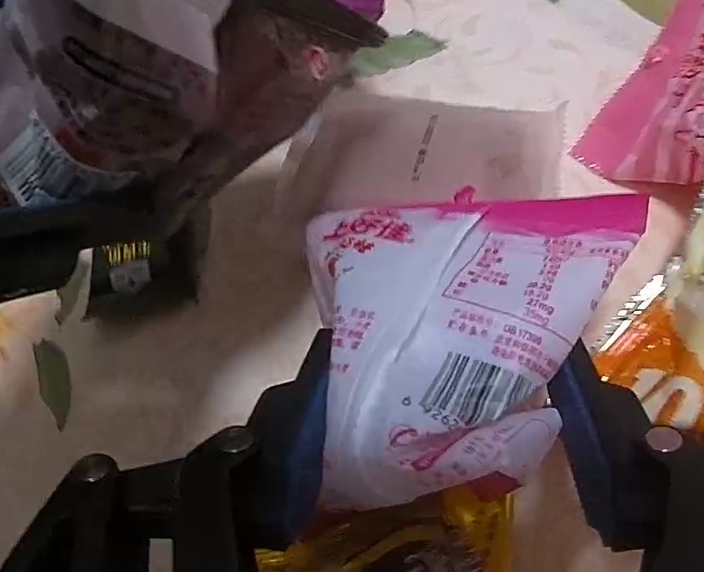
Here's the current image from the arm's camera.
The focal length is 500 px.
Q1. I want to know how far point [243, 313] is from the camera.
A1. The z-distance from the camera to point [243, 313] is 18.5 cm.

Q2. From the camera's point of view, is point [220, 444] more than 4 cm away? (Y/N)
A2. Y

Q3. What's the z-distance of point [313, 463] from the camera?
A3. Measured from the camera, point [313, 463] is 9.0 cm away.

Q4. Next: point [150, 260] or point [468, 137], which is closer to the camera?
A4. Of point [468, 137] and point [150, 260], the one nearer the lens is point [468, 137].

